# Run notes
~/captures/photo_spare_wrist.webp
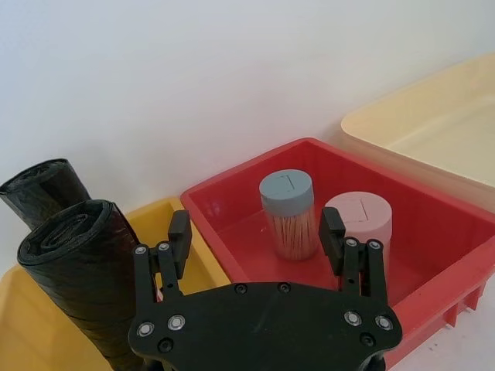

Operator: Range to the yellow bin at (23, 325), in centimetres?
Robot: 25.5 cm.
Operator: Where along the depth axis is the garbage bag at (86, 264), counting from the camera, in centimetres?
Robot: 14.7 cm.
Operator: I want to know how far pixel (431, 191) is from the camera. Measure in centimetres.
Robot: 23.8 cm.
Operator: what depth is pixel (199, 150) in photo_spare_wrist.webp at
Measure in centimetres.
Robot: 34.7 cm.
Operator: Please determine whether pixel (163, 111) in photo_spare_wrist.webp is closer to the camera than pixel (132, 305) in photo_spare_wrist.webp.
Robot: No.
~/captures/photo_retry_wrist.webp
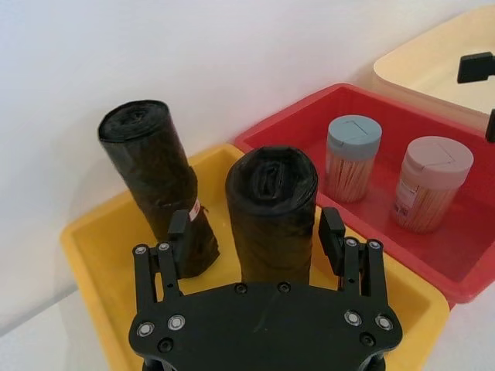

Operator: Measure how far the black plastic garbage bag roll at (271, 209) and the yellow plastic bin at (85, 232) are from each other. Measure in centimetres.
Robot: 19.8 cm.
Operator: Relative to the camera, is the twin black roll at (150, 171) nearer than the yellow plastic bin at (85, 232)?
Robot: Yes.
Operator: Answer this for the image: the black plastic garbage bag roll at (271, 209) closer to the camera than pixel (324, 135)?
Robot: Yes.
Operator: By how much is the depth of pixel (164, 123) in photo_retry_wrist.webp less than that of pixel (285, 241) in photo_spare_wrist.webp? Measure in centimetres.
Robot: 10.8 cm.
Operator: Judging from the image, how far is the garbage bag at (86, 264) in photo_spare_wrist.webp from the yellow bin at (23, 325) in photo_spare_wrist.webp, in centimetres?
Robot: 17.5 cm.
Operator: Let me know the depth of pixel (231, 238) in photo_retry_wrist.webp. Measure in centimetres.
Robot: 29.4 cm.
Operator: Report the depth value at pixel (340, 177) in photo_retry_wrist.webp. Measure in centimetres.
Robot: 30.3 cm.
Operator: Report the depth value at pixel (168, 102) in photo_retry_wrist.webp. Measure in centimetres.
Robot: 26.9 cm.
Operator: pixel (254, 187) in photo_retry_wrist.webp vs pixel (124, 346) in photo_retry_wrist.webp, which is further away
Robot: Pixel (124, 346) in photo_retry_wrist.webp.
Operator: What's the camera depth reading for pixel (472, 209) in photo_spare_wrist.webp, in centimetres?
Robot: 21.4 cm.
